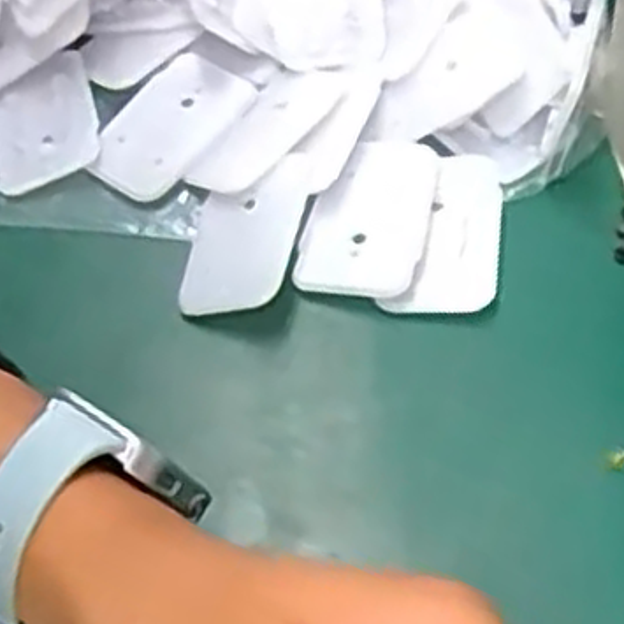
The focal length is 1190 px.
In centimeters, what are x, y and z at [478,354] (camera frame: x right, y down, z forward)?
(5.6, 1.4, 40.4)

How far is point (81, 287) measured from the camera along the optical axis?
0.44 meters

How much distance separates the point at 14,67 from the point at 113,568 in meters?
0.28

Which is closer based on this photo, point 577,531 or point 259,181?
point 577,531

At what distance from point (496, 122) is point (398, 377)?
11.3 cm

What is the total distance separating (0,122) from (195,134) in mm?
84

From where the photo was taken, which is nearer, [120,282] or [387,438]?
[387,438]

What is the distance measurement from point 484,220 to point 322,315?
0.07 m

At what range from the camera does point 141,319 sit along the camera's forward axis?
0.43 meters

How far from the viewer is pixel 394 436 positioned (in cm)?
39.4

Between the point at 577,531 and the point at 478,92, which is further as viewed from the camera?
the point at 478,92

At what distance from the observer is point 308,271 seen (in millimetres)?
421

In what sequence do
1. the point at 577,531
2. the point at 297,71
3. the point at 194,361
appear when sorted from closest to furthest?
1. the point at 577,531
2. the point at 194,361
3. the point at 297,71

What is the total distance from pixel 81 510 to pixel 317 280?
5.87 inches

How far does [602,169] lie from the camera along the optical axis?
44.4 cm

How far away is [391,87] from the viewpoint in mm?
459

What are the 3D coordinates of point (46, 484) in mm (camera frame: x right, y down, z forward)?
(-68, 44, 304)

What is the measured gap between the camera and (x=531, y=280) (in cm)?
41.5

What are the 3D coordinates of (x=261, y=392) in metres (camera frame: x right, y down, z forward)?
(-0.017, 0.027, 0.407)

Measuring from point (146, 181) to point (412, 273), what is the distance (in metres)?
0.12

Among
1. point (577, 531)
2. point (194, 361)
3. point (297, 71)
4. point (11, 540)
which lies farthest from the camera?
point (297, 71)

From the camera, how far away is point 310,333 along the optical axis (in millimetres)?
416

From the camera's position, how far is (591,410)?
0.39 m
